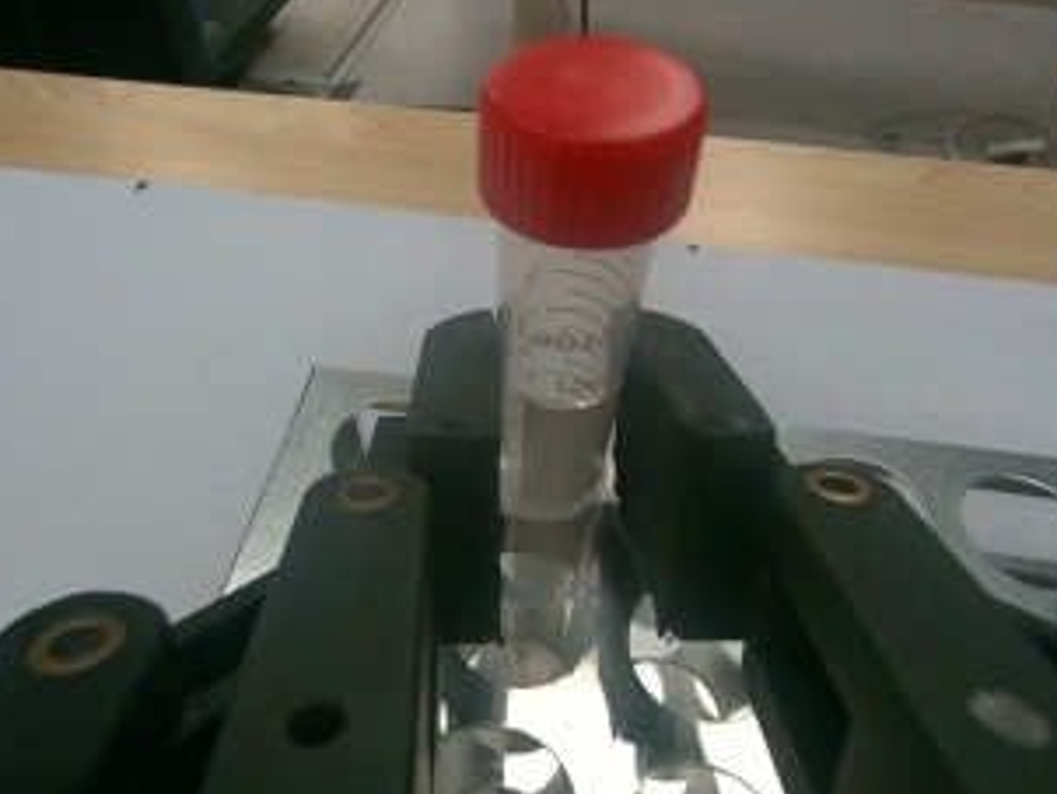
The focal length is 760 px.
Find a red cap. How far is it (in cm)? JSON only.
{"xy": [593, 99], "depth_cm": 5.9}
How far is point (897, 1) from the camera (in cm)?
190.5
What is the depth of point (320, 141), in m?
0.34
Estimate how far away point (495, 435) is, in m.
0.07
